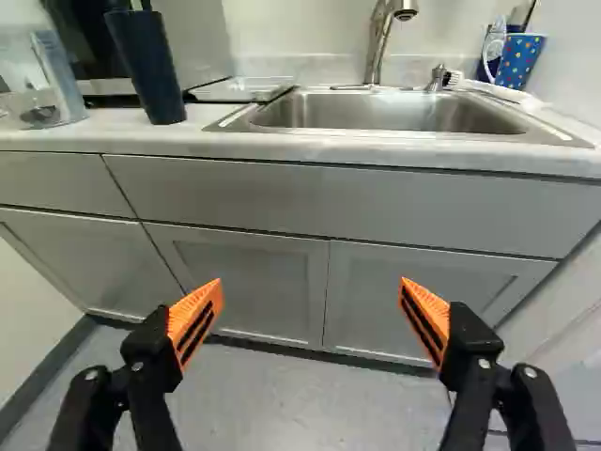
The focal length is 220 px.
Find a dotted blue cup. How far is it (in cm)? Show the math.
Pixel: (522, 49)
Opposite edges: (502, 54), (534, 64)
Apparent span = sqrt((534 - 502)^2 + (64 - 54)^2) = 34 px
True span: about 8.2 cm
Distance = focal length * true span / apparent span = 220 * 8.2 / 34 = 53.1 cm
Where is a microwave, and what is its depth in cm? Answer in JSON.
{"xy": [194, 23], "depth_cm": 57.0}
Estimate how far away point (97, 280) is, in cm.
75.9
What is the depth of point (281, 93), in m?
0.632
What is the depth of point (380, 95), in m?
0.694
